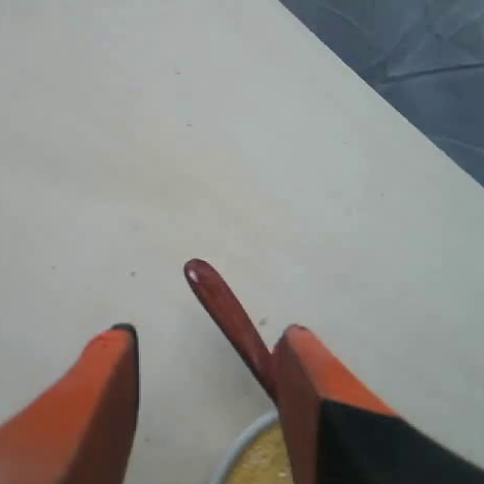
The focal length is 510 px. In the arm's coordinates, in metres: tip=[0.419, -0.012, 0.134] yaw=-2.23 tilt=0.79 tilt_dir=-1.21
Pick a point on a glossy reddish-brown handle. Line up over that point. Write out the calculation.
Glossy reddish-brown handle: pixel (210, 287)
Where the gripper would land: (65, 370)
Gap right in the image ≈ 0.045 m
Gap up in the image ≈ 0.034 m
Image right, in the arm's axes = (cos(yaw), sin(yaw)) = (cos(-2.23), sin(-2.23)) = (-0.612, -0.790)
Image up, in the arm's axes = (-sin(yaw), cos(yaw)) = (0.790, -0.612)
Move = gap right · image right + gap up · image up = 0.045 · (-0.612, -0.790) + 0.034 · (0.790, -0.612) = (-0.001, -0.056) m
New position = tip + move = (0.419, -0.012) + (-0.001, -0.056) = (0.418, -0.068) m
Length of the move = √((-0.001)² + (-0.056)²) = 0.056 m
Lined up before moving (within 0.02 m)? 0.056 ≥ 0.02, so no
